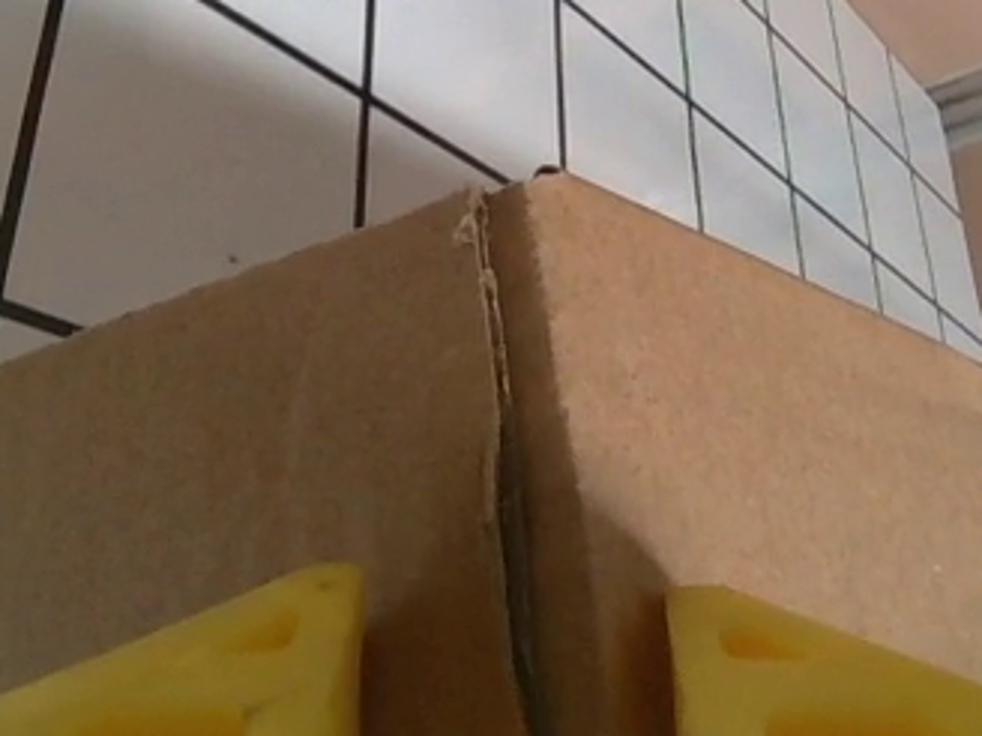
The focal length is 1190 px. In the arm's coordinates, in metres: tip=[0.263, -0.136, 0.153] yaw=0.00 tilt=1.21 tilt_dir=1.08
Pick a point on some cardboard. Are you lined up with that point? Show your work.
Cardboard: at (540, 405)
Going straight down, the gripper lands at: (496, 641)
Gap right in the image ~ -0.002 m
Gap up in the image ~ 0.018 m
Image right, in the arm's axes = (cos(yaw), sin(yaw)) = (cos(0.00), sin(0.00)) = (1.000, 0.000)
Image up, in the arm's axes = (-sin(yaw), cos(yaw)) = (0.000, 1.000)
Move = gap right * image right + gap up * image up = -0.002 * (1.000, 0.000) + 0.018 * (0.000, 1.000) = (-0.002, 0.018) m
New position = tip + move = (0.263, -0.136) + (-0.002, 0.018) = (0.261, -0.118) m
Distance to move = sqrt((-0.002)**2 + 0.018**2) = 0.018 m
Lined up (within 0.02 m)? 0.018 < 0.02, so yes
